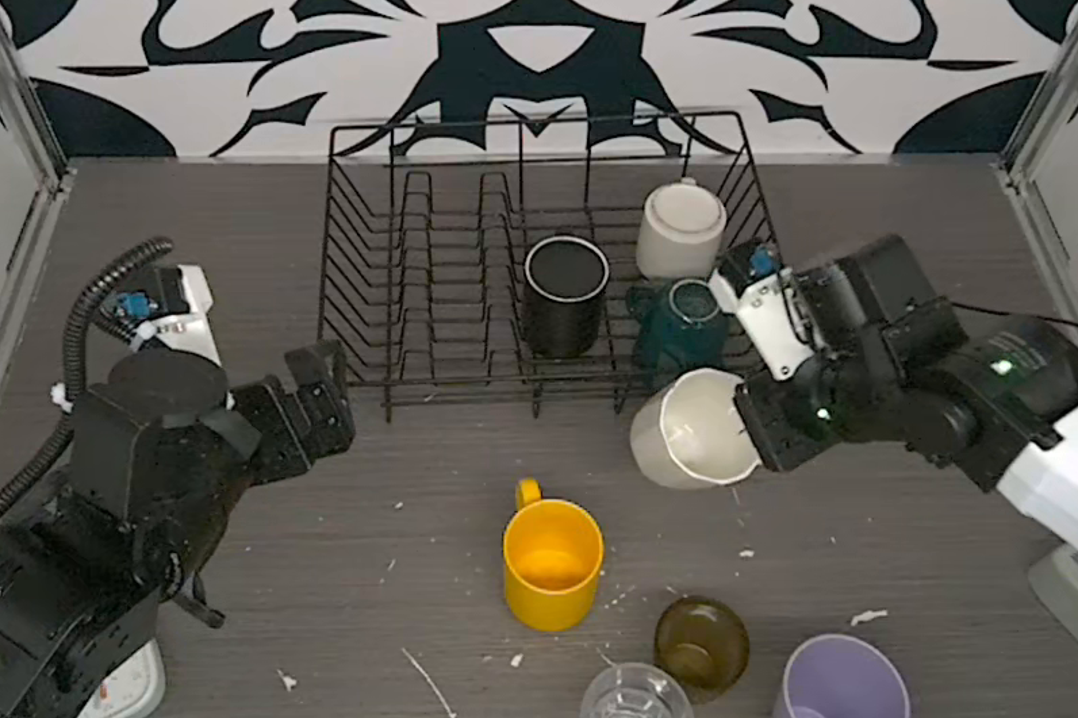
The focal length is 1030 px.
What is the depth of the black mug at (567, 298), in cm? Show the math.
Endpoints: (567, 238), (567, 359)
True size ≈ 12.1 cm
Size in the image = 359 - 238 = 121 px
Depth = focal length * true size / size in the image = 1030 * 12.1 / 121 = 103.0 cm
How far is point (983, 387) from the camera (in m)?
0.507
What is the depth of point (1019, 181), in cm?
127.0
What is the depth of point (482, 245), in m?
1.080
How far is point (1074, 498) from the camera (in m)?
0.486
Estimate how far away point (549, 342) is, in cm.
102.1
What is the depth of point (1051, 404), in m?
0.503
